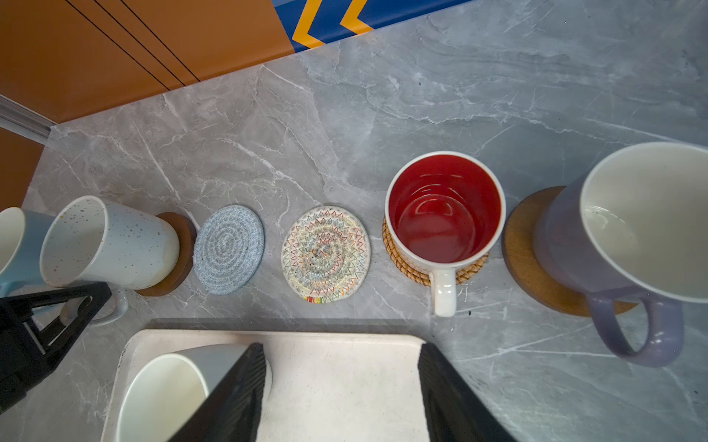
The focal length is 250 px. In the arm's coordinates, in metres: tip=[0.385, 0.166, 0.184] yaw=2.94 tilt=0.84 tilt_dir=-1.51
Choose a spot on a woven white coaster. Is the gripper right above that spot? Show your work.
Woven white coaster: pixel (325, 253)
Where the gripper would land: (391, 325)
Gap right in the picture: about -0.069 m
Gap up in the picture: about 0.071 m
Picture right, in the arm's axes = (cos(yaw), sin(yaw)) = (cos(2.94), sin(2.94)) = (-0.980, 0.200)
Picture up, in the arm's axes = (-sin(yaw), cos(yaw)) = (-0.200, -0.980)
Move = gap right * picture right + gap up * picture up = -0.069 * (-0.980, 0.200) + 0.071 * (-0.200, -0.980) = (0.053, -0.083) m
Goal = tip + move = (0.385, 0.166) + (0.053, -0.083) = (0.438, 0.083) m
Distance to move = sqrt(0.053^2 + (-0.083)^2) = 0.098 m
Lined up (within 0.02 m)? 0.098 >= 0.02, so no
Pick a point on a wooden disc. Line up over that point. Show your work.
Wooden disc: pixel (524, 245)
Where the gripper would land: (391, 325)
Gap right in the picture: about 0.129 m
Gap up in the picture: about 0.065 m
Picture right, in the arm's axes = (cos(yaw), sin(yaw)) = (cos(2.94), sin(2.94)) = (-0.980, 0.200)
Picture up, in the arm's axes = (-sin(yaw), cos(yaw)) = (-0.200, -0.980)
Move = gap right * picture right + gap up * picture up = 0.129 * (-0.980, 0.200) + 0.065 * (-0.200, -0.980) = (-0.139, -0.038) m
Goal = tip + move = (0.385, 0.166) + (-0.139, -0.038) = (0.246, 0.128) m
Distance to move = sqrt((-0.139)^2 + (-0.038)^2) = 0.144 m
Lined up before the move (within 0.02 m)? 0.144 >= 0.02, so no
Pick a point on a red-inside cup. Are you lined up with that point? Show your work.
Red-inside cup: pixel (444, 214)
Where the gripper would land: (391, 325)
Gap right in the picture: about 0.063 m
Gap up in the picture: about 0.101 m
Picture right, in the arm's axes = (cos(yaw), sin(yaw)) = (cos(2.94), sin(2.94)) = (-0.980, 0.200)
Picture up, in the arm's axes = (-sin(yaw), cos(yaw)) = (-0.200, -0.980)
Move = gap right * picture right + gap up * picture up = 0.063 * (-0.980, 0.200) + 0.101 * (-0.200, -0.980) = (-0.082, -0.086) m
Goal = tip + move = (0.385, 0.166) + (-0.082, -0.086) = (0.303, 0.080) m
Distance to move = sqrt((-0.082)^2 + (-0.086)^2) = 0.119 m
Lined up (within 0.02 m)? 0.119 >= 0.02, so no
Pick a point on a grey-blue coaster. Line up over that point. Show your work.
Grey-blue coaster: pixel (229, 249)
Where the gripper would land: (391, 325)
Gap right in the picture: about -0.200 m
Gap up in the picture: about 0.083 m
Picture right, in the arm's axes = (cos(yaw), sin(yaw)) = (cos(2.94), sin(2.94)) = (-0.980, 0.200)
Picture up, in the arm's axes = (-sin(yaw), cos(yaw)) = (-0.200, -0.980)
Move = gap right * picture right + gap up * picture up = -0.200 * (-0.980, 0.200) + 0.083 * (-0.200, -0.980) = (0.179, -0.121) m
Goal = tip + move = (0.385, 0.166) + (0.179, -0.121) = (0.564, 0.045) m
Distance to move = sqrt(0.179^2 + (-0.121)^2) = 0.216 m
Lined up before the move (within 0.02 m)? 0.216 >= 0.02, so no
